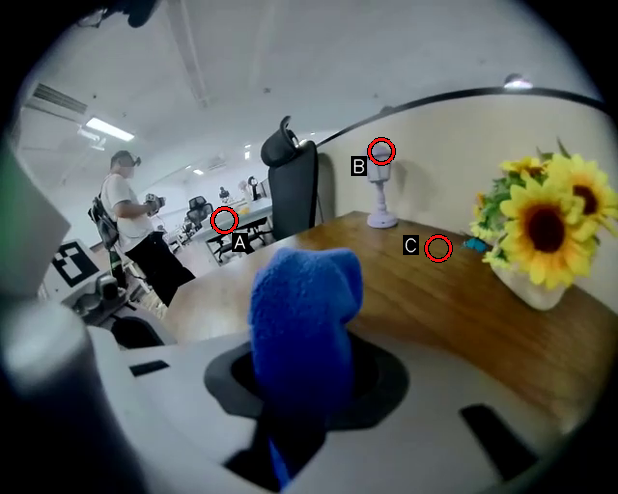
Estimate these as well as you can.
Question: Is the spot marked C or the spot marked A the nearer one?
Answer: spot marked C

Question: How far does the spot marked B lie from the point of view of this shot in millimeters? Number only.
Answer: 247

